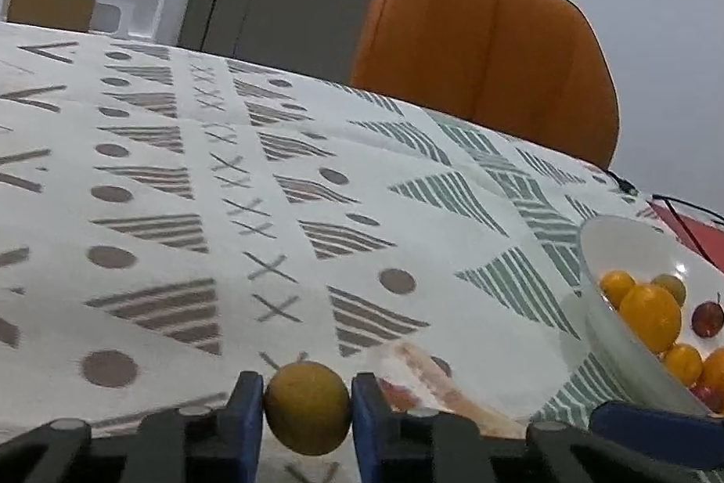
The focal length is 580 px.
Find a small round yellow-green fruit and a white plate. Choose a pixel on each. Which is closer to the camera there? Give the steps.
Small round yellow-green fruit: pixel (306, 398), depth ≈ 13.3 cm
White plate: pixel (610, 243), depth ≈ 33.1 cm
Depths: 13.3 < 33.1
Answer: small round yellow-green fruit
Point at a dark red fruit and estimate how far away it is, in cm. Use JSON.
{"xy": [710, 317], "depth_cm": 32.3}
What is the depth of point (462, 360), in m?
0.240
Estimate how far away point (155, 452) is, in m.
0.085
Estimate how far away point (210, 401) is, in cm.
18.6
